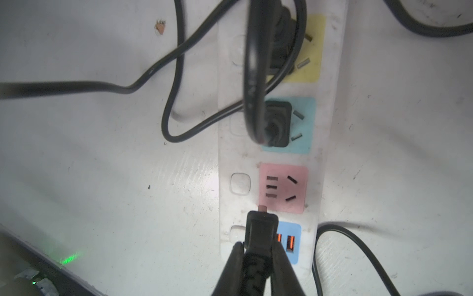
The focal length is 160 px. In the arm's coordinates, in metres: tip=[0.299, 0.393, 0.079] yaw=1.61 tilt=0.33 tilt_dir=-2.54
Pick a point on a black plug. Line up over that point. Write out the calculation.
Black plug: pixel (261, 227)
Going straight down, the gripper lands at: (253, 248)
Offset right in the image ≈ 0.003 m
Offset up in the image ≈ 0.011 m
Image right, in the arm's axes = (cos(yaw), sin(yaw)) = (cos(1.61), sin(1.61)) = (-0.039, 0.999)
Image up, in the arm's axes = (-sin(yaw), cos(yaw)) = (-0.999, -0.039)
Move = offset right × image right + offset up × image up = 0.003 × (-0.039, 0.999) + 0.011 × (-0.999, -0.039) = (-0.011, 0.003) m
Target = tip + move = (0.299, 0.393) + (-0.011, 0.003) = (0.288, 0.396) m
Distance to move = √((-0.011)² + 0.003²) = 0.011 m
Lined up already (within 0.02 m)? 0.011 < 0.02, so yes
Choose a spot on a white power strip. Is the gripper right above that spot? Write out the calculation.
White power strip: pixel (330, 107)
Going straight down, the gripper lands at: (253, 248)
Offset right in the image ≈ 0.044 m
Offset up in the image ≈ 0.074 m
Image right, in the arm's axes = (cos(yaw), sin(yaw)) = (cos(1.61), sin(1.61)) = (-0.039, 0.999)
Image up, in the arm's axes = (-sin(yaw), cos(yaw)) = (-0.999, -0.039)
Move = offset right × image right + offset up × image up = 0.044 × (-0.039, 0.999) + 0.074 × (-0.999, -0.039) = (-0.076, 0.041) m
Target = tip + move = (0.299, 0.393) + (-0.076, 0.041) = (0.223, 0.434) m
Distance to move = √((-0.076)² + 0.041²) = 0.086 m
Lined up (within 0.02 m)? 0.086 ≥ 0.02, so no
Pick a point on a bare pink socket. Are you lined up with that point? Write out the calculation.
Bare pink socket: pixel (282, 188)
Going straight down, the gripper lands at: (253, 248)
Offset right in the image ≈ 0.017 m
Offset up in the image ≈ 0.020 m
Image right, in the arm's axes = (cos(yaw), sin(yaw)) = (cos(1.61), sin(1.61)) = (-0.039, 0.999)
Image up, in the arm's axes = (-sin(yaw), cos(yaw)) = (-0.999, -0.039)
Move = offset right × image right + offset up × image up = 0.017 × (-0.039, 0.999) + 0.020 × (-0.999, -0.039) = (-0.021, 0.016) m
Target = tip + move = (0.299, 0.393) + (-0.021, 0.016) = (0.278, 0.409) m
Distance to move = √((-0.021)² + 0.016²) = 0.026 m
Lined up (within 0.02 m)? 0.026 ≥ 0.02, so no
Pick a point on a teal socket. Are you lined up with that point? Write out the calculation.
Teal socket: pixel (305, 126)
Going straight down, the gripper lands at: (253, 248)
Offset right in the image ≈ 0.029 m
Offset up in the image ≈ 0.063 m
Image right, in the arm's axes = (cos(yaw), sin(yaw)) = (cos(1.61), sin(1.61)) = (-0.039, 0.999)
Image up, in the arm's axes = (-sin(yaw), cos(yaw)) = (-0.999, -0.039)
Move = offset right × image right + offset up × image up = 0.029 × (-0.039, 0.999) + 0.063 × (-0.999, -0.039) = (-0.064, 0.027) m
Target = tip + move = (0.299, 0.393) + (-0.064, 0.027) = (0.235, 0.420) m
Distance to move = √((-0.064)² + 0.027²) = 0.069 m
Lined up (within 0.02 m)? 0.069 ≥ 0.02, so no
